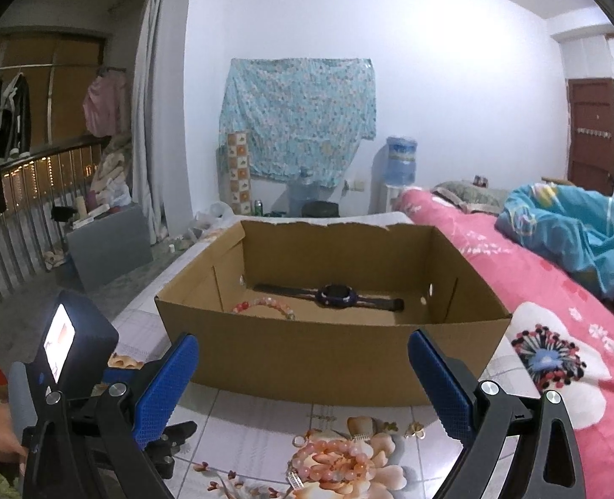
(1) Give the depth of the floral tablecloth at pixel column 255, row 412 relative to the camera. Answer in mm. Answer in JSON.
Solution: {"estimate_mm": 214}
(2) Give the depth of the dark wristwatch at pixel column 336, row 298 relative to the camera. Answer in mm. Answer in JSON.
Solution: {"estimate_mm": 365}
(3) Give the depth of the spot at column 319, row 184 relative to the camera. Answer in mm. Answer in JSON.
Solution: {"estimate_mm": 2154}
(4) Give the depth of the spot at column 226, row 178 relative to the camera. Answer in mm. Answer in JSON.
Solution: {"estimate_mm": 2145}
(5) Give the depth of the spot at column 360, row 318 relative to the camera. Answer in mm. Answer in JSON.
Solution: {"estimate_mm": 342}
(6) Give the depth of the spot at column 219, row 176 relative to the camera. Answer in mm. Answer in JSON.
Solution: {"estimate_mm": 2171}
